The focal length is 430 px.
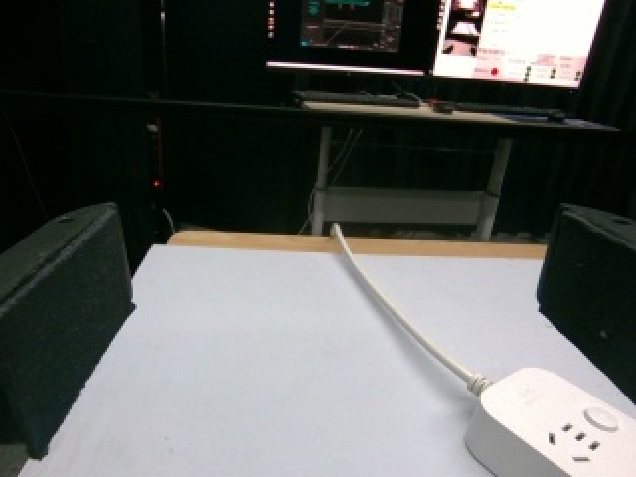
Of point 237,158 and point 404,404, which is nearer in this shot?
point 404,404

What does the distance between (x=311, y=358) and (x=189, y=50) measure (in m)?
1.887

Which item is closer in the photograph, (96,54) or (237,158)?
(96,54)

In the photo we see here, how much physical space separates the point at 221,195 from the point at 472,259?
176.1cm

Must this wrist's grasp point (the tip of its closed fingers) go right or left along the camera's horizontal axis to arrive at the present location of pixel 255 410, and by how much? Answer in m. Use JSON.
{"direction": "left", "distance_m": 0.043}

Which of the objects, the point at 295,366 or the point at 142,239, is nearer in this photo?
the point at 295,366

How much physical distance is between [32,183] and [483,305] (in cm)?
126.1

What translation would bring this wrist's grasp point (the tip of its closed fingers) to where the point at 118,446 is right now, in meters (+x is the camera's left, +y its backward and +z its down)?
(0.111, -0.111, 0.108)

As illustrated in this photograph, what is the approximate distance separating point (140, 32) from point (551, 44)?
1555 mm

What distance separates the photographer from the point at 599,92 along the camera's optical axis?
231.4cm

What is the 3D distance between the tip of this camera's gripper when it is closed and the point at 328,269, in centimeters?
33.7

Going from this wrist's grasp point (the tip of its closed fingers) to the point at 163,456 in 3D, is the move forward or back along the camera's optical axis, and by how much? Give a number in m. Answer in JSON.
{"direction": "forward", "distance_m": 0.109}

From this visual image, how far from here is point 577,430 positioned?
0.224 meters

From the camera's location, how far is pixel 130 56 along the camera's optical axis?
1318 millimetres

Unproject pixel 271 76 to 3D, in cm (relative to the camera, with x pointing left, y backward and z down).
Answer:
(20.5, -187.7, -70.7)

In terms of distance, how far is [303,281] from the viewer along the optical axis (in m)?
0.421

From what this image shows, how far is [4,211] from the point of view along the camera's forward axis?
1.149 metres

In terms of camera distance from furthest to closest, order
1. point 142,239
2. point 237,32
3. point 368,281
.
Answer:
point 237,32 > point 142,239 > point 368,281

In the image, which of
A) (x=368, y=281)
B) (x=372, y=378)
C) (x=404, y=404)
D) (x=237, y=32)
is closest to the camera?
(x=404, y=404)

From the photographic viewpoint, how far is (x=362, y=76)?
1.701 m

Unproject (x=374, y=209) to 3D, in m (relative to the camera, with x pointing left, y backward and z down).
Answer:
(-0.258, -1.998, -0.132)

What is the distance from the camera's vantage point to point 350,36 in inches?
64.27

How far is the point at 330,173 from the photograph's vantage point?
230.6 cm

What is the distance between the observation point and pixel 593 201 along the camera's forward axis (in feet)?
8.812

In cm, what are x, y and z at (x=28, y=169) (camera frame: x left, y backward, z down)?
(81.7, -118.2, -19.3)

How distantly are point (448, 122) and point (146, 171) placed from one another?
3.192 ft
